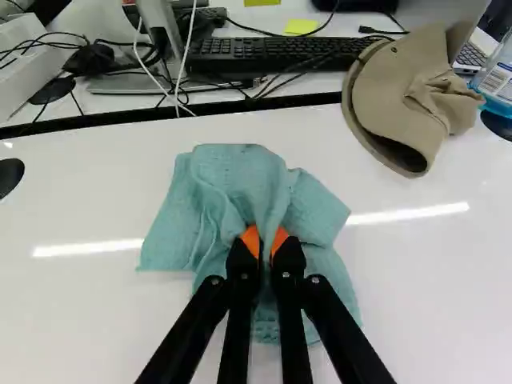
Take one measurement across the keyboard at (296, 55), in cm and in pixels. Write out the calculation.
True span ≈ 32.3 cm
Endpoints: (187, 57), (358, 54)
Span in pixels = √((358 - 187)² + (57 - 54)²) = 171 px
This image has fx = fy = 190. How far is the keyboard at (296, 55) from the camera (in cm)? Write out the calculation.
Depth = focal length × true span / span in pixels = 190 × 32.3 / 171 = 35.9 cm
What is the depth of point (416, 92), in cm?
29.9
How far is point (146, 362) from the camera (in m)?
0.16
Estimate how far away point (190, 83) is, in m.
0.35
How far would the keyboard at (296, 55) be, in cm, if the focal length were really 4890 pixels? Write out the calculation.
Depth = focal length × true span / span in pixels = 4890 × 32.3 / 171 = 923.7 cm
